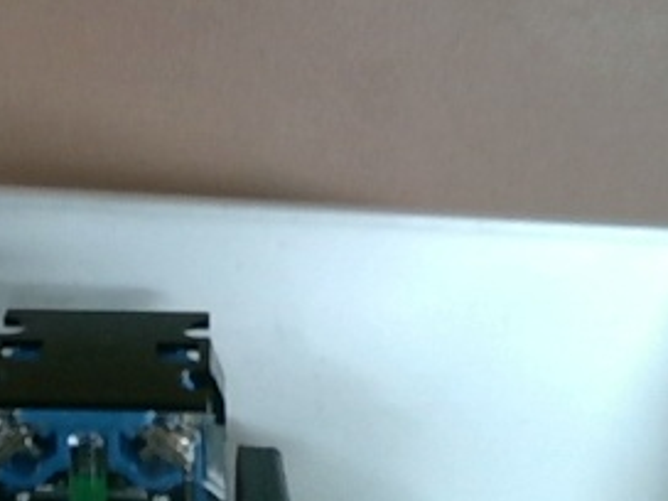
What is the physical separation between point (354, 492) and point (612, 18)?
0.177 m

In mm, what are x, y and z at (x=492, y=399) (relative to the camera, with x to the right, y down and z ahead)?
(34, 32, 220)

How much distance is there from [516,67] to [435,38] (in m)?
0.027

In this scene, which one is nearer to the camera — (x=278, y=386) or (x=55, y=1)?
(x=278, y=386)

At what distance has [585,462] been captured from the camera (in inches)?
9.06

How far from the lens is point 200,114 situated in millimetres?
305

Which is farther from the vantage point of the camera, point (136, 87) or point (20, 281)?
point (136, 87)

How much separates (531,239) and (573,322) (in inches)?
0.87

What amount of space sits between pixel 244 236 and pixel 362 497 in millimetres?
66

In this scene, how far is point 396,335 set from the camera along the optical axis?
0.211 m

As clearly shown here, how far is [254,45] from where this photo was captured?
302 millimetres

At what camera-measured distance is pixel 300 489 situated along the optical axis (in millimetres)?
217

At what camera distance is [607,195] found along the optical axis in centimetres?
32.3

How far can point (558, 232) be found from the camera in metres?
0.215

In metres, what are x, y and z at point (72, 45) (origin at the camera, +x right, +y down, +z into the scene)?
(-0.084, -0.066, 0.295)

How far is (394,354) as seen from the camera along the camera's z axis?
212mm

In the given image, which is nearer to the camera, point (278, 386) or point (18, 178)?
point (278, 386)

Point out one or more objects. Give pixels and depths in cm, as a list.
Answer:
- red button [94, 487]: 12.5 cm
